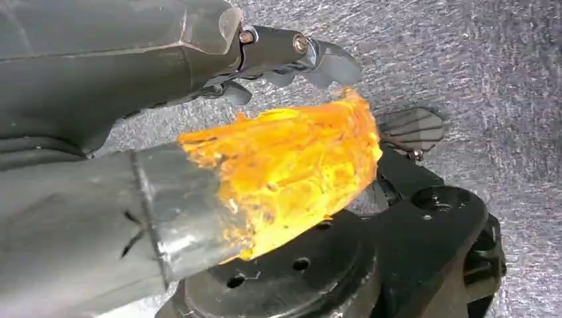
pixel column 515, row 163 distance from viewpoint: 611 millimetres
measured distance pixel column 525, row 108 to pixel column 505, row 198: 206 millimetres
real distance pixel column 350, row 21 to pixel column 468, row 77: 282 millimetres
